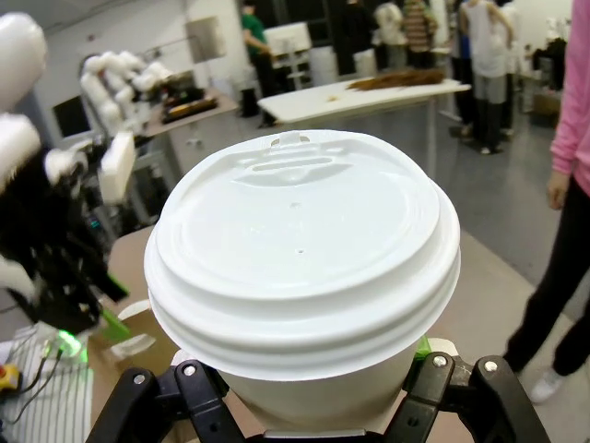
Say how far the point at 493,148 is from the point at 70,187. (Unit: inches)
Approximately 135.0 inches.

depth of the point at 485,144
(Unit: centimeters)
Approximately 281.9 centimeters.

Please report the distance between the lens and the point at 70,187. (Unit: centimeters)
Approximately 20.4 centimeters.

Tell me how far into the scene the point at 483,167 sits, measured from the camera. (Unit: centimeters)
Approximately 259.4 centimeters.

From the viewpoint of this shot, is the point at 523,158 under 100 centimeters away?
Nope.

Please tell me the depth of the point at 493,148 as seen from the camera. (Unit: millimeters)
Approximately 2813 millimeters.

